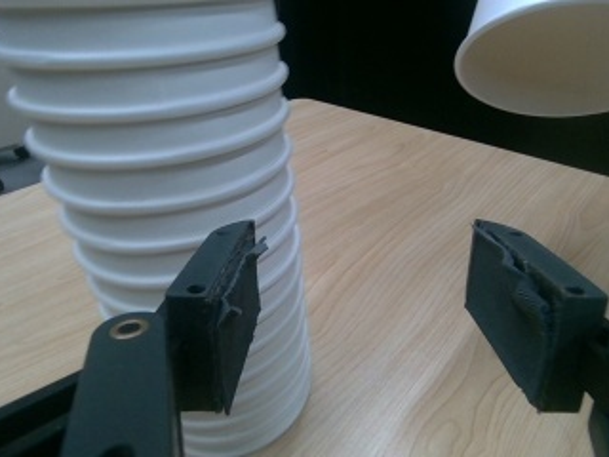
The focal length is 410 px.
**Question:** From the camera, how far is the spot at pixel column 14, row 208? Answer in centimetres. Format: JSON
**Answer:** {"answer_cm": 41.6}

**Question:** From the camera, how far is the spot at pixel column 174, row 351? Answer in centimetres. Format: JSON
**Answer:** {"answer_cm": 7.1}

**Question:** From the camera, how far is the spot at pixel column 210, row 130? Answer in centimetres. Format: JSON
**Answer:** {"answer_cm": 12.1}

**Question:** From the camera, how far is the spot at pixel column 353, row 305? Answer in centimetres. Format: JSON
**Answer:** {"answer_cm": 28.1}

